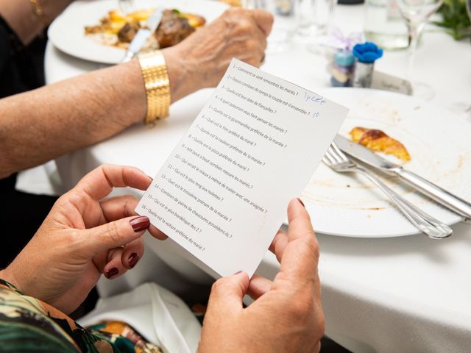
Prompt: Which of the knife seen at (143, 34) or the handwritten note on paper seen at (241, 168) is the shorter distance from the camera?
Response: handwritten note on paper

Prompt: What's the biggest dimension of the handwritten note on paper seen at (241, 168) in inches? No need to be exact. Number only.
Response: 7

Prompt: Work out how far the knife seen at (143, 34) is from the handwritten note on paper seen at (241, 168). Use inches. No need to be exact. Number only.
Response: 18

